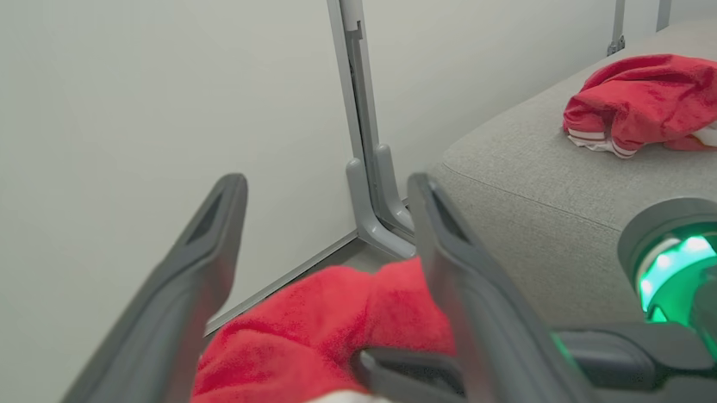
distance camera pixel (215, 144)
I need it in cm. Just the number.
66.7

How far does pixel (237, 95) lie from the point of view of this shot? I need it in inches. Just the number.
26.0

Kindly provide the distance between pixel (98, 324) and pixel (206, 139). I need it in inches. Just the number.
12.9

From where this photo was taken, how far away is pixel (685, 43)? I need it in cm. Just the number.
78.3

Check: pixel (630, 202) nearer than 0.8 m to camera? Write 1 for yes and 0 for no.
1

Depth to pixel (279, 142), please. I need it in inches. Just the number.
29.2

